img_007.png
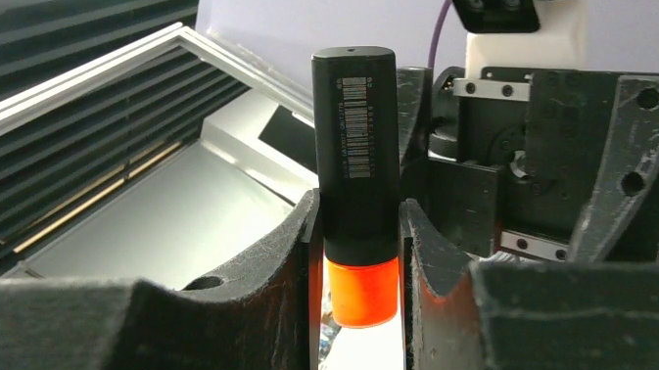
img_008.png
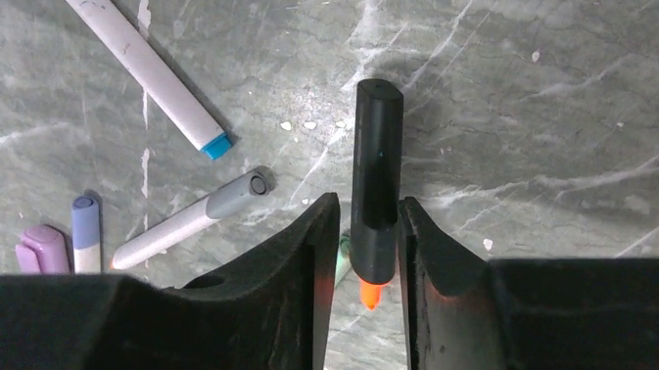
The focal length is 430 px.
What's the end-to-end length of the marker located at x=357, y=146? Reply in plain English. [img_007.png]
That's around 9.4 centimetres.
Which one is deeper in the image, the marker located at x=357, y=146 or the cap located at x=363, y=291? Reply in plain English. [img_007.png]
The cap.
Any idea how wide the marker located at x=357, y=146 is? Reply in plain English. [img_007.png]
Somewhere near 2.5 centimetres.
